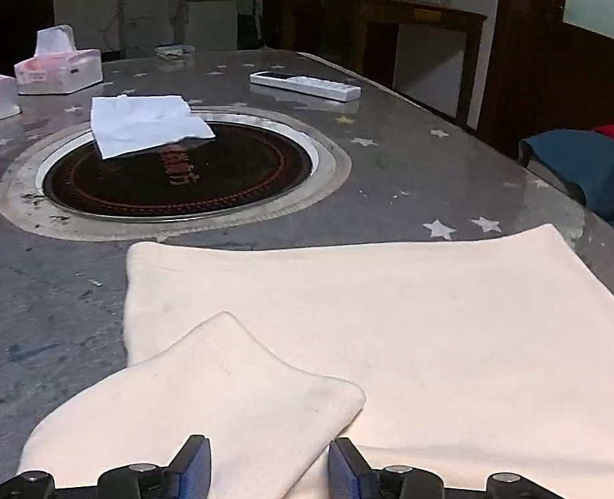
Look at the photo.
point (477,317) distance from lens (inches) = 9.7
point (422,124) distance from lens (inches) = 22.6
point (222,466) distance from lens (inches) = 5.9
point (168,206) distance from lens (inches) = 13.8
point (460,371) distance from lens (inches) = 8.4
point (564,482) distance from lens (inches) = 6.4
